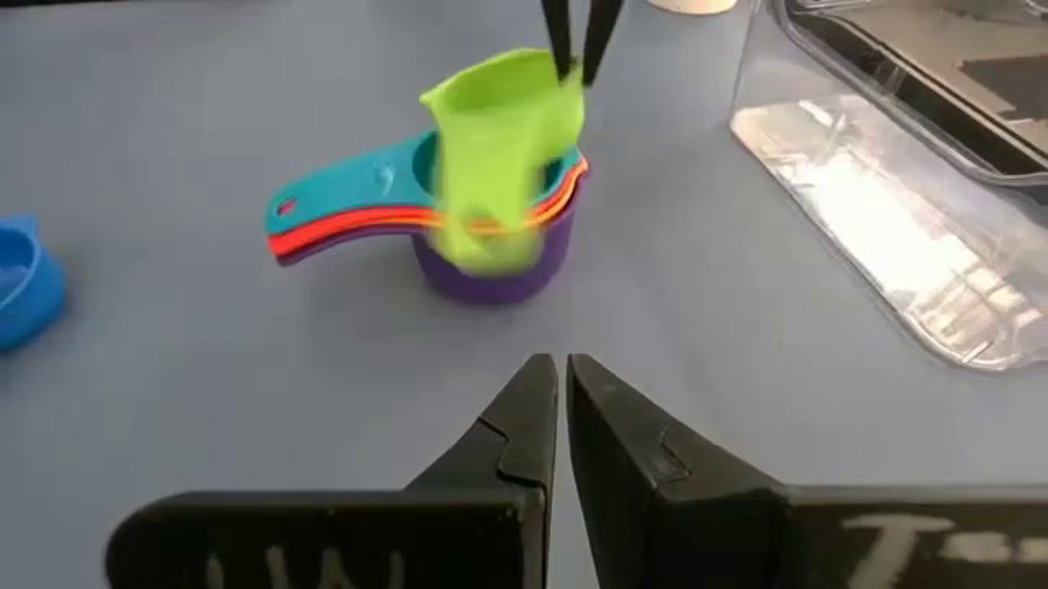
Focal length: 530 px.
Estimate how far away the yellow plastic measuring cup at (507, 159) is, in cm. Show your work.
True size ≈ 9.6 cm
Opposite edges: (499, 56), (516, 270)
Size in the image = √((516 - 499)² + (270 - 56)²) = 215 px
Depth = focal length × true size / size in the image = 530 × 9.6 / 215 = 23.7 cm
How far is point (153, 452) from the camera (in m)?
0.219
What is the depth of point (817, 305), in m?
0.278
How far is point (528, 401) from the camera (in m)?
0.081
